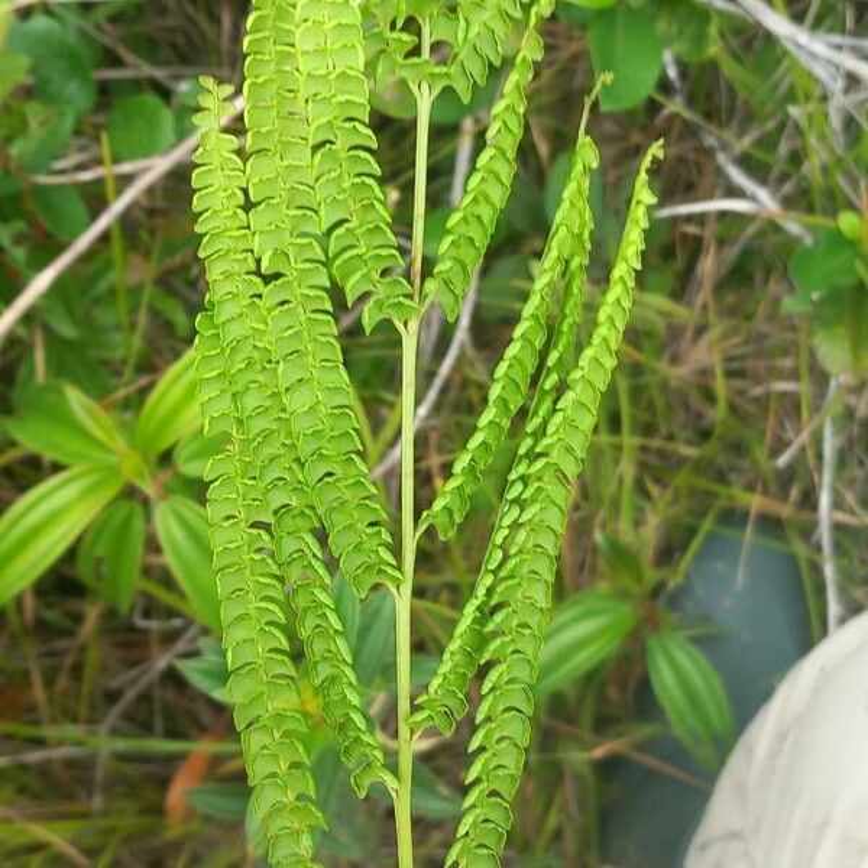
What is the Euclidean distance between the broad green leaf at <188, 554> and the fern stem at <407, 460>? approx 218mm
The broad green leaf at <188, 554> vs the green fern leaf at <246, 504>: is the first one nearer the camera? no
How far does the fern stem at <407, 460> lie from the point of view of this shot? It's about 396mm away.
From this vantage point, how far off is the fern leaflet at <240, 517>? Around 394mm.
From the camera's point of view, which is nearer: point <246, 674> or point <705, 84>? That's point <246, 674>.
